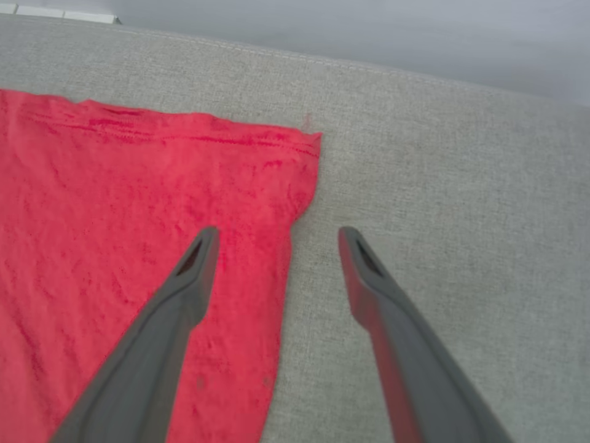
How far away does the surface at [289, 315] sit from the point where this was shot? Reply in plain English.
The surface at [289, 315] has a depth from the camera of 7.7 in.
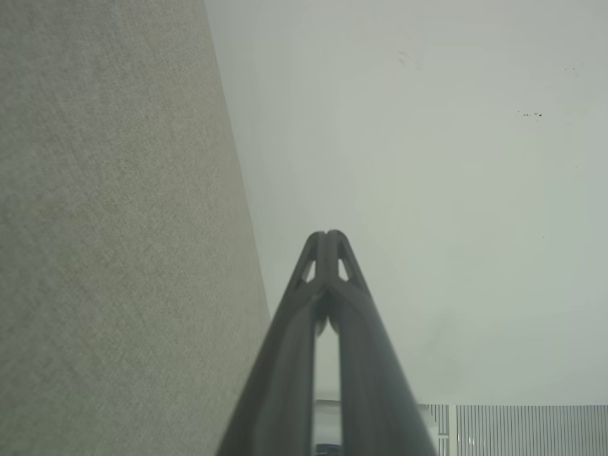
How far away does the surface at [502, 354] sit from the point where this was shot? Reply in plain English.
The surface at [502, 354] has a depth from the camera of 36.1 in.
